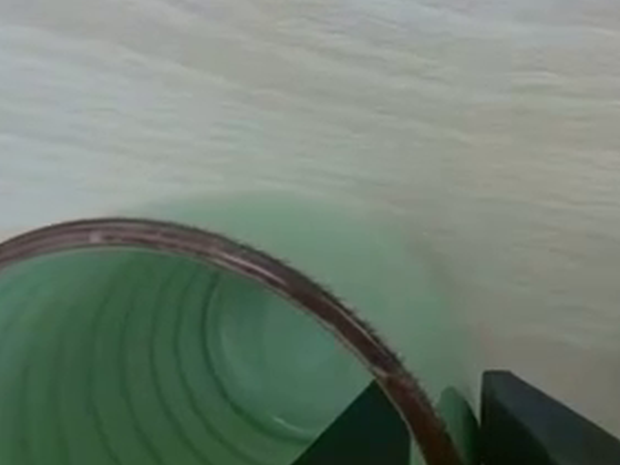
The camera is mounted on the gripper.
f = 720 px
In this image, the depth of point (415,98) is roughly 18.1 cm.
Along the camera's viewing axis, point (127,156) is 20.3 cm out.
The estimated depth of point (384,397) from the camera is 9.0 cm.
